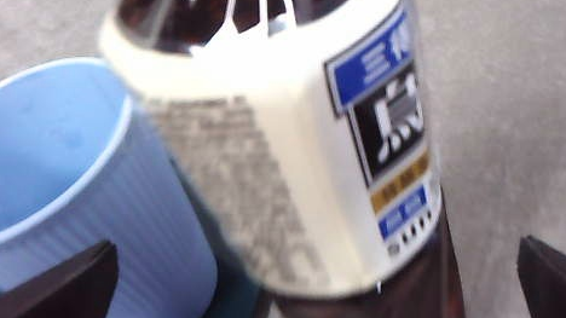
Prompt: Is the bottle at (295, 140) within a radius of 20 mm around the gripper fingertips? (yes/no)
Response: No.

